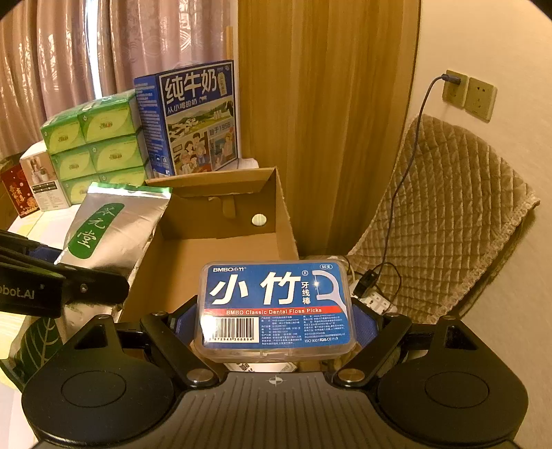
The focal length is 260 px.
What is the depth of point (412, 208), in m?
0.622
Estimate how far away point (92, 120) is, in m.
0.404
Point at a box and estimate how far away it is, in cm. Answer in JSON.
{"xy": [221, 249], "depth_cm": 43.1}
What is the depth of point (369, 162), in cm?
76.2
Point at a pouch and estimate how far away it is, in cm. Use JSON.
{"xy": [110, 228], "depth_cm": 14.9}
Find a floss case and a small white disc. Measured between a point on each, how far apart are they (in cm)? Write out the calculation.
Floss case: pixel (276, 307), depth ≈ 11.6 cm
Small white disc: pixel (259, 219), depth ≈ 43.5 cm
Difference in the image plane ≈ 6.9 cm
Depth difference = 43.5 − 11.6 = 31.9 cm
Total distance = √(difference in the image plane² + depth difference²) = √(6.9² + 31.9²) = 32.6 cm
